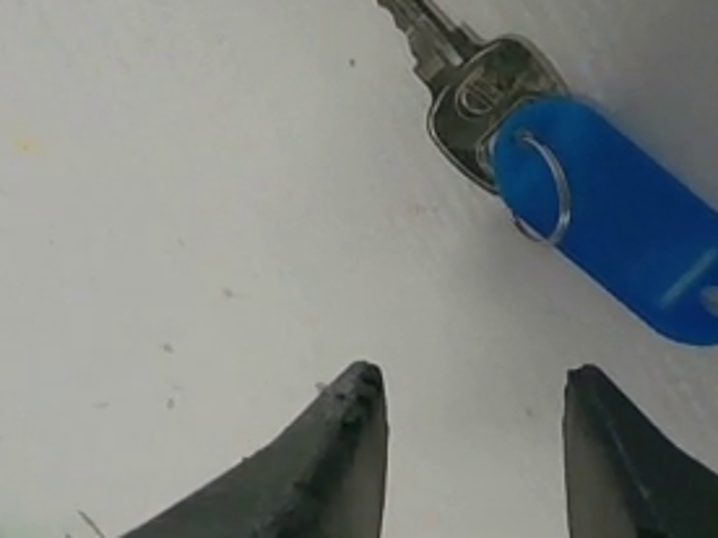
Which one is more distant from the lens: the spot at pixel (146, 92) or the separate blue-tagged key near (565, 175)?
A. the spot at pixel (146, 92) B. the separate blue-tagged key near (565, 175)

A

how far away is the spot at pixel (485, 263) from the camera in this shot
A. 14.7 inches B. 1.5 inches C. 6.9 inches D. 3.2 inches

C

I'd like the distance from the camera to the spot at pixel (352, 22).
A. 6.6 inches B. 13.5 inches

A

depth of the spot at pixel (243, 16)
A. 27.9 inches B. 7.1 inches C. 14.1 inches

B

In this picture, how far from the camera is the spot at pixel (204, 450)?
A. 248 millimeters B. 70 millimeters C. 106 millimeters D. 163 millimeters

A

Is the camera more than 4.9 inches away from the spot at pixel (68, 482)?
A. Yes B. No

A

